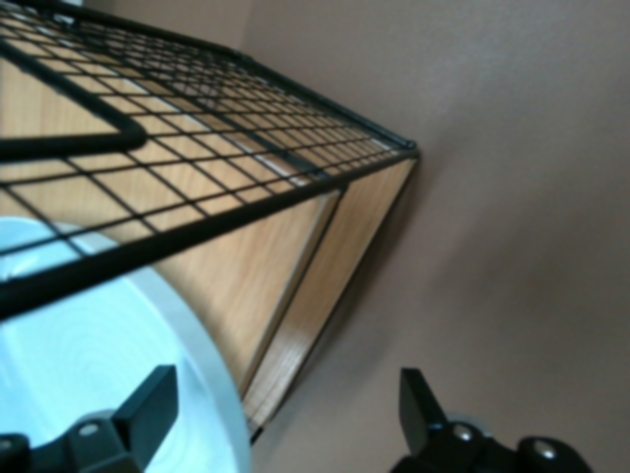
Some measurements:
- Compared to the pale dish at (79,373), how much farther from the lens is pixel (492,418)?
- 8.5 centimeters.
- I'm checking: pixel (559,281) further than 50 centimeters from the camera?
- No
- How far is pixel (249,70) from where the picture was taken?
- It's roughly 27.8 centimeters from the lens.
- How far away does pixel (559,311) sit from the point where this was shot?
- Pixel (559,311) sits about 24.6 centimeters away.
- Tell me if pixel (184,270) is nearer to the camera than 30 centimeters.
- Yes
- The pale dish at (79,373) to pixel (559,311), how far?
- About 28.9 centimeters, straight-line.
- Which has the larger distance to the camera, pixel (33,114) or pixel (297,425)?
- It would be pixel (297,425).
